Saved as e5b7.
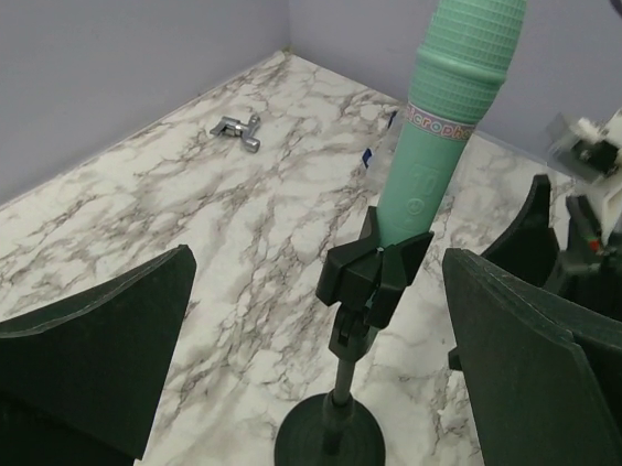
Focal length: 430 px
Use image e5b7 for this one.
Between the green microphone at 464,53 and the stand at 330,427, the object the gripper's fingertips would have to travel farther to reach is the stand.
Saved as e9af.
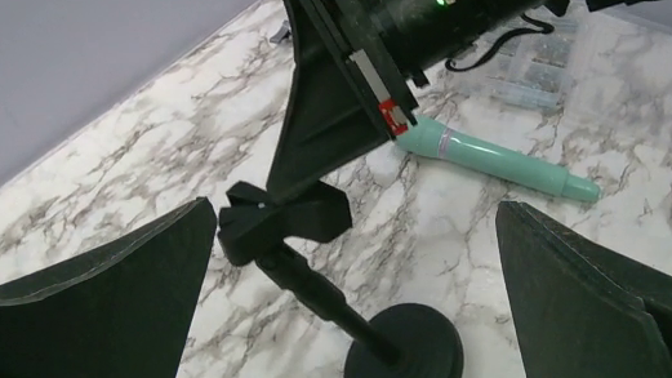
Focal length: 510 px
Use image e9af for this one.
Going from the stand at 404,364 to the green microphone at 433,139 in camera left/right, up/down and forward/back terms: 1.5 in right, 7.6 in up and 5.6 in forward.
